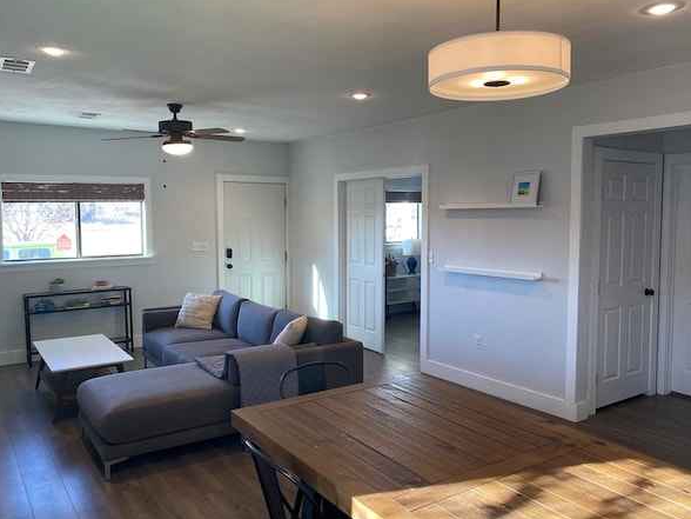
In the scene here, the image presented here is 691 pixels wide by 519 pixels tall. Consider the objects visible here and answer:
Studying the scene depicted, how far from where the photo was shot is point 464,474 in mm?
1793

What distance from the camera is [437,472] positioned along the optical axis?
1.81 meters

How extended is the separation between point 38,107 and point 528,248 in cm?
439

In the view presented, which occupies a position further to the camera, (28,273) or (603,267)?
(28,273)

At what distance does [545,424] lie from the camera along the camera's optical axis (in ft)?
7.25

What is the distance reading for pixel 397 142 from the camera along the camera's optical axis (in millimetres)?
5774

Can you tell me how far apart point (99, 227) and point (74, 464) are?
3.59m

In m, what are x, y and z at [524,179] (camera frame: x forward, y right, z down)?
(4.42, 1.39, -0.62)

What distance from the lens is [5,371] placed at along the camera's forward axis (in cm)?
577

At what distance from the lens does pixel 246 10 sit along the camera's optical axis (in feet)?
8.58

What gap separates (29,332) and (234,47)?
4295mm

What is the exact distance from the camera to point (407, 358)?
6.17 m

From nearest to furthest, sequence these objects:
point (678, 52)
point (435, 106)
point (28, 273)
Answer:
1. point (678, 52)
2. point (435, 106)
3. point (28, 273)

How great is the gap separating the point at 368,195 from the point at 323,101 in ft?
6.02

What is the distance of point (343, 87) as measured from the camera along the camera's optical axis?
4216 millimetres

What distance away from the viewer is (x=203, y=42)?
313 cm

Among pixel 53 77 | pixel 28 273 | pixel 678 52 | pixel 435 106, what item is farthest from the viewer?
pixel 28 273

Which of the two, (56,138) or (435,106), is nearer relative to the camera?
(435,106)

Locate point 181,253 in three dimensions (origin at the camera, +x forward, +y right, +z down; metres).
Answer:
(7.00, -1.99, -0.07)

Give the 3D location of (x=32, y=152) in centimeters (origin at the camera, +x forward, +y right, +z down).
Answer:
(608, -330, -113)

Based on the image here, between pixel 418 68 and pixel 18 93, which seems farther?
pixel 18 93

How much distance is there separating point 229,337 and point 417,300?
13.5 ft

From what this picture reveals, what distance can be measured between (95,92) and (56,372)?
6.93ft
